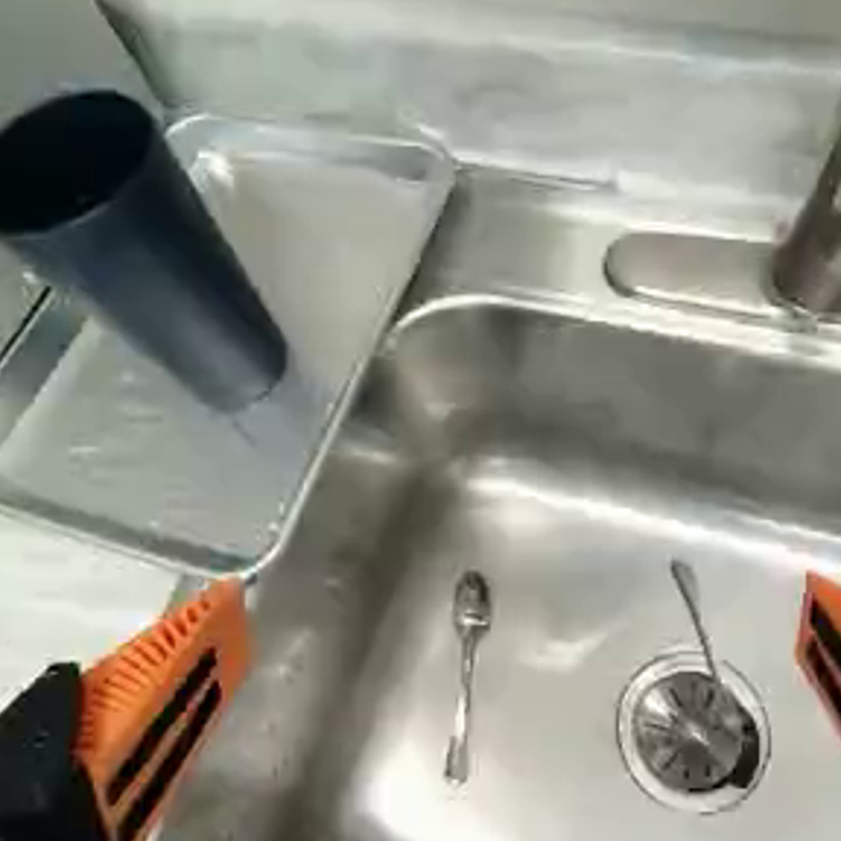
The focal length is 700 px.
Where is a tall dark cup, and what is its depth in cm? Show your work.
Pixel: (77, 188)
Opposite edges: (94, 307), (191, 186)
Span in the image = √((191 − 94)² + (307 − 186)²) = 155 px
True span ≈ 7.2 cm
Depth = focal length × true span / span in the image = 700 × 7.2 / 155 = 32.5 cm
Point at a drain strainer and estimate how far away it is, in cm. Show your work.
Pixel: (696, 737)
Opposite edges: (620, 731), (766, 731)
Span in the image = 766 − 620 = 146 px
True span ≈ 10.8 cm
Depth = focal length × true span / span in the image = 700 × 10.8 / 146 = 51.8 cm
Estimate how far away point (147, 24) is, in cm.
50.2
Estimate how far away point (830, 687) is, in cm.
16.3
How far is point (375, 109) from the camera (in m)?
0.508
